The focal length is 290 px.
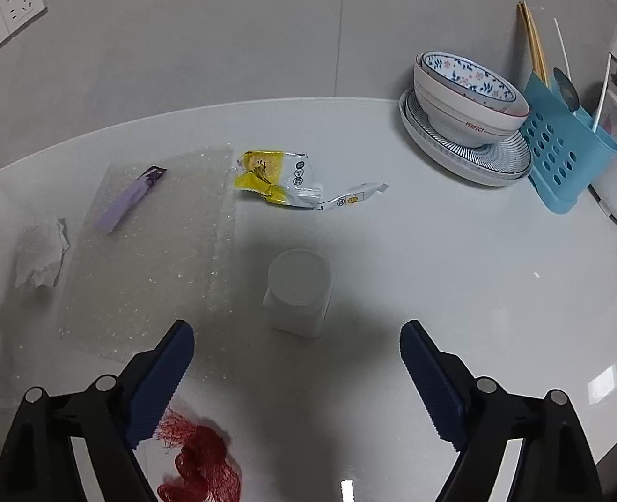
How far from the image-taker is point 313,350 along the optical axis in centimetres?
20.6

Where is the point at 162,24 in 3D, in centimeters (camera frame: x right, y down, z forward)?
(-17.0, -26.8, 23.0)

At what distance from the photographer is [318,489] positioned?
15.4cm

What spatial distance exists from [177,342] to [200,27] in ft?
1.124

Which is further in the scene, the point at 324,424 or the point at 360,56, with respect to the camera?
the point at 360,56

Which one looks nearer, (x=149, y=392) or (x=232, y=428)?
(x=149, y=392)

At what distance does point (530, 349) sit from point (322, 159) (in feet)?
0.944

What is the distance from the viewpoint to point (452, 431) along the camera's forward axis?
0.205 feet

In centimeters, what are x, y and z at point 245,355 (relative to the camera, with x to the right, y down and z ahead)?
(-4.6, 7.8, 20.2)

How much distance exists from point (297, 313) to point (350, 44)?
1.055 ft

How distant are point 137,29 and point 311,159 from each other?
277mm

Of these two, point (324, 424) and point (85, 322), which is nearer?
point (324, 424)

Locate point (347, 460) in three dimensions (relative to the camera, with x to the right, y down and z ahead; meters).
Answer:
(0.029, 0.149, 0.165)

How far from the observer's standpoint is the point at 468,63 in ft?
0.934

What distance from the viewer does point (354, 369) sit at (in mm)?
199

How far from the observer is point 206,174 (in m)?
0.286

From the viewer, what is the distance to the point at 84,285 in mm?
221

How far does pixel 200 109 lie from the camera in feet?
1.145

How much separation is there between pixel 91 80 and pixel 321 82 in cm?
32.9

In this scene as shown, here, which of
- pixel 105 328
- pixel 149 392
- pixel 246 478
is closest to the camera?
pixel 149 392

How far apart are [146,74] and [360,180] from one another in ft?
1.019

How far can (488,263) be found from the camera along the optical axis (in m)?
0.243

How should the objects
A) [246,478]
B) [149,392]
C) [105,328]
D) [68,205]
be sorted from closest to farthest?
[149,392] < [246,478] < [105,328] < [68,205]
